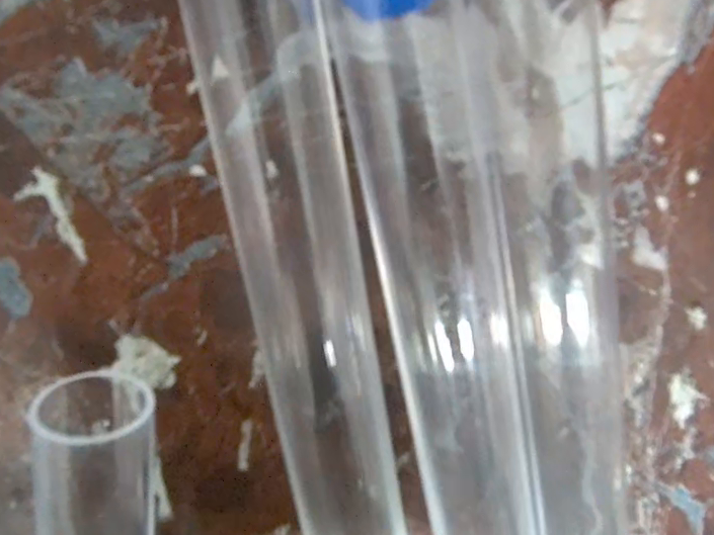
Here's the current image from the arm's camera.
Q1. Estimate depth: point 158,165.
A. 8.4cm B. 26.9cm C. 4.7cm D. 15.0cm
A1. A

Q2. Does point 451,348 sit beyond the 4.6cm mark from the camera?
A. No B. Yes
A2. B

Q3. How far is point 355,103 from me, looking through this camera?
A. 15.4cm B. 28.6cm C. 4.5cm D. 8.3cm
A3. D

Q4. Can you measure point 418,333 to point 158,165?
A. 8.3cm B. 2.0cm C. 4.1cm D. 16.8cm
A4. C

